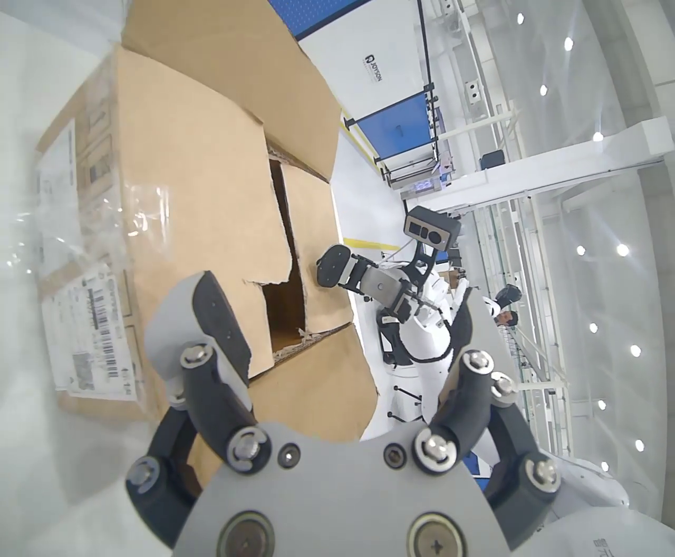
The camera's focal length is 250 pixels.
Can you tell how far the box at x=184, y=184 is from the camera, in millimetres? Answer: Around 169 millimetres.
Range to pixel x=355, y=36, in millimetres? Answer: Estimated at 1966 millimetres.
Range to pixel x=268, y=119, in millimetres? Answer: 263 millimetres from the camera.
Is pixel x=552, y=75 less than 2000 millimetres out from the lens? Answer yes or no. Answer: no
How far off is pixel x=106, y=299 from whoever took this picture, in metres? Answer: About 0.145 metres.
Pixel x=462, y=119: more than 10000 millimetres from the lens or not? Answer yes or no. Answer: no
